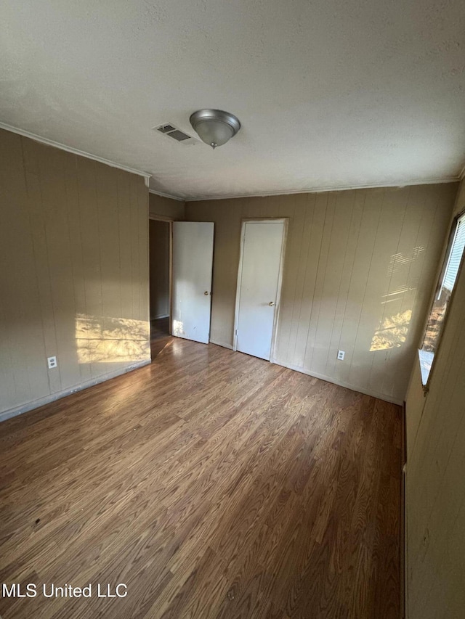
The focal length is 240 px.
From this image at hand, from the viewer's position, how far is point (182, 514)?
148 centimetres

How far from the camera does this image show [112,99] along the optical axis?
135 cm

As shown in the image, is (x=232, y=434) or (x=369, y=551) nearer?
(x=369, y=551)

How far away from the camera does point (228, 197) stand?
3.65m

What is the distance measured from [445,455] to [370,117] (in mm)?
1726

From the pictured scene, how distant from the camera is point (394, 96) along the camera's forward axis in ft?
3.83

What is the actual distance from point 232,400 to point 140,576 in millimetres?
1555

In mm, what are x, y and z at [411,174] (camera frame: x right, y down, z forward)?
(1631, -1231, 2221)

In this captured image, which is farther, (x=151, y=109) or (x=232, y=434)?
(x=232, y=434)

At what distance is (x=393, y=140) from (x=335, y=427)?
2.36 meters

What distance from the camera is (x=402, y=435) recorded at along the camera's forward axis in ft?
7.38

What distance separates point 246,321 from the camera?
3.79 m

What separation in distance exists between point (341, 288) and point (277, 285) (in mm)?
845

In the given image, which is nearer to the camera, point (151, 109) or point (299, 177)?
point (151, 109)

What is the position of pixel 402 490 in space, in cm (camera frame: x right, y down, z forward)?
(119, 127, 171)

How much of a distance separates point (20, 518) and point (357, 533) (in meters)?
1.95

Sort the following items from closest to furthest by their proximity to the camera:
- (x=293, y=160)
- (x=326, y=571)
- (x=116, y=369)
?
(x=326, y=571), (x=293, y=160), (x=116, y=369)

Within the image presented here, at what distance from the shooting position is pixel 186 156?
2123 mm

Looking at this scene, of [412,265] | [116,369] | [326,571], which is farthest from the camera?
[116,369]

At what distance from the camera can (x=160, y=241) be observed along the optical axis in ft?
17.3

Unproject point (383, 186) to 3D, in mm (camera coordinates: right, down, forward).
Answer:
(1575, -1290, 2547)

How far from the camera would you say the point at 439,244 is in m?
2.34

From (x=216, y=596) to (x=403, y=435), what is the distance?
1.99m
